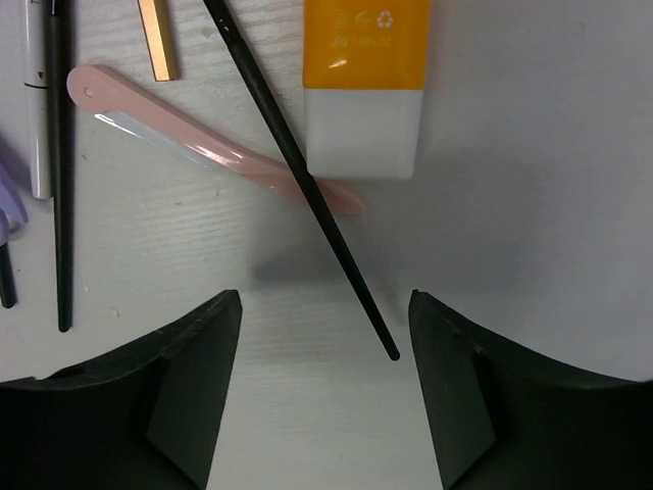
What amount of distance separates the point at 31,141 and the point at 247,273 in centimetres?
8.8

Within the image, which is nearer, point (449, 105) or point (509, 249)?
point (449, 105)

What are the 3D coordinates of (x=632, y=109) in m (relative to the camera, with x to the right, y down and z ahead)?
(0.098, -0.042, 0.126)

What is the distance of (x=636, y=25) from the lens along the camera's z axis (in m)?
0.116

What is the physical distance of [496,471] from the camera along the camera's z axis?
7.3 centimetres

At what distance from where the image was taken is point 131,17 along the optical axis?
0.122 metres

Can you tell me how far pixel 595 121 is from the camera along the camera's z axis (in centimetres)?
12.8

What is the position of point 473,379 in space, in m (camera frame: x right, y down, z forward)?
(0.031, 0.028, 0.081)

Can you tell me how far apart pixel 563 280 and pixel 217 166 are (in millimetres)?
136

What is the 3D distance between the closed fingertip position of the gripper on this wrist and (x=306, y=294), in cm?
1.4

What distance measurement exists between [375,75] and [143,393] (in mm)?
95

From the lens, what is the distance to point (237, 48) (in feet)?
0.397

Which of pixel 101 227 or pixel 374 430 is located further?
pixel 374 430

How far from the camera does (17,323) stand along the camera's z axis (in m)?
0.175

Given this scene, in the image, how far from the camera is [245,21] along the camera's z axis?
0.121 m

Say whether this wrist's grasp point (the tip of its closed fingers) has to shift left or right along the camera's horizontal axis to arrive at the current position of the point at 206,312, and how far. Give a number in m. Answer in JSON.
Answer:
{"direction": "left", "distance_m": 0.034}

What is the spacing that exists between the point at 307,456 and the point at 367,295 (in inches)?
4.07

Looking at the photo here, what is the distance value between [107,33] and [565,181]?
6.20 inches

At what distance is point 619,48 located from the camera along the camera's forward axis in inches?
4.68

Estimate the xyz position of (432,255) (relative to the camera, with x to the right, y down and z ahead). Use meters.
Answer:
(0.041, 0.005, 0.151)

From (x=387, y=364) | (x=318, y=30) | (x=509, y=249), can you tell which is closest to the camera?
(x=318, y=30)

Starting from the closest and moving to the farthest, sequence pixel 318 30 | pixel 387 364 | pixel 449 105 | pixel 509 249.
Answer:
pixel 318 30, pixel 449 105, pixel 509 249, pixel 387 364

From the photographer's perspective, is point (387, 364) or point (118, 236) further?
point (387, 364)

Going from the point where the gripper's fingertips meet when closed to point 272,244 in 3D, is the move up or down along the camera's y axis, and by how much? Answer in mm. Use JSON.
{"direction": "up", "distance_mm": 20}

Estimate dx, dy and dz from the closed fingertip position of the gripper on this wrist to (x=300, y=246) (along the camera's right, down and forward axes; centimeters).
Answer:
(-0.9, -2.0, 0.3)

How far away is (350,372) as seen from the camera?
7.01 inches

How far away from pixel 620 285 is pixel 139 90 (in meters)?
0.187
